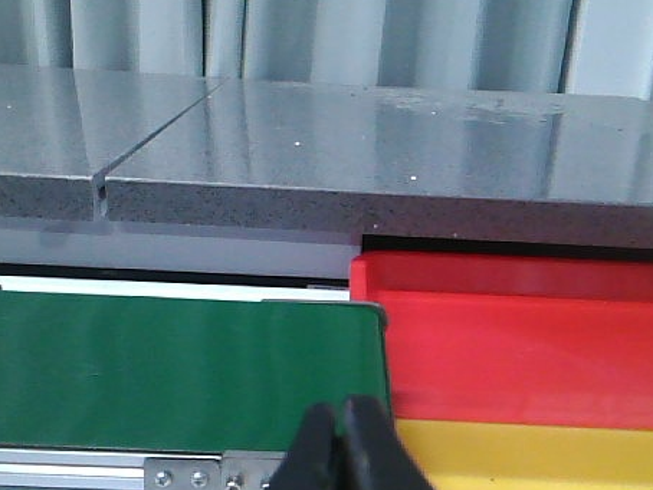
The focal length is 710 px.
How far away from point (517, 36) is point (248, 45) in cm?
45.1

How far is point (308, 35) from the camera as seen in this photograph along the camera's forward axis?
123.9 cm

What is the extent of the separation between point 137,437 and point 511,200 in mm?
380

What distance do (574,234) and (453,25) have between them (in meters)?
0.696

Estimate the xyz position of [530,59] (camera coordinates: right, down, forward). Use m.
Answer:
(0.344, -0.313, 1.208)

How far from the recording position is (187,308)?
0.432 meters

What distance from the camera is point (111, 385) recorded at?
0.350 m

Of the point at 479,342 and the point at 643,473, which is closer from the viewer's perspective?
the point at 643,473

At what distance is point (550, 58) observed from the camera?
1197 mm

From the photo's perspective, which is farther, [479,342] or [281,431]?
[479,342]

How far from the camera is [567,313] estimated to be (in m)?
0.593

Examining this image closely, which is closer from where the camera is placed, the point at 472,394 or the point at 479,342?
the point at 472,394

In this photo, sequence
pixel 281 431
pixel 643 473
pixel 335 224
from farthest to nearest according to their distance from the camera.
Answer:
pixel 335 224, pixel 643 473, pixel 281 431

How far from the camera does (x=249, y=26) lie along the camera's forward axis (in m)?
1.173

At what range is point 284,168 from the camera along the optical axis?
648 mm

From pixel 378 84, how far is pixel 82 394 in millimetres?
976

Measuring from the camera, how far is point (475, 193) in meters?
0.596

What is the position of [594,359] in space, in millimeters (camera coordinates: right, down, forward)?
(198, 85, 521)

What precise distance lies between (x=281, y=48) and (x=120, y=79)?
0.909 ft

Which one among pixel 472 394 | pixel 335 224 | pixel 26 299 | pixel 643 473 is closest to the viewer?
pixel 643 473

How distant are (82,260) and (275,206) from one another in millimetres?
184

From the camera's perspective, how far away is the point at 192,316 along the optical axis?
0.422 meters

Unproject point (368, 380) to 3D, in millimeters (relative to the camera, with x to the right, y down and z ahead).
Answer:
(22, 70, 363)
